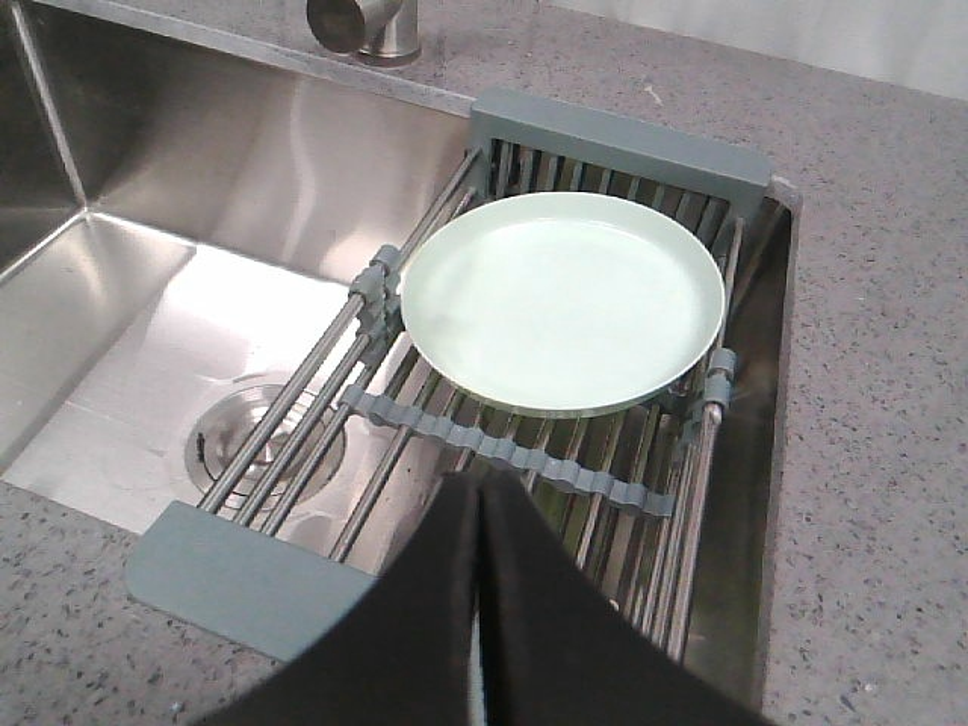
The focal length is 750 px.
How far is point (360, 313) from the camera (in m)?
0.377
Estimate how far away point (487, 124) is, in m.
0.477
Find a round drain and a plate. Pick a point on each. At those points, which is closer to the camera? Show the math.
Round drain: pixel (220, 431), depth ≈ 50.9 cm
Plate: pixel (555, 303), depth ≈ 42.9 cm
Depths: 42.9 < 50.9
Closer: plate
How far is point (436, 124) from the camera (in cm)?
49.6
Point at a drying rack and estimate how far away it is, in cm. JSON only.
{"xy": [616, 483], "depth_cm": 31.7}
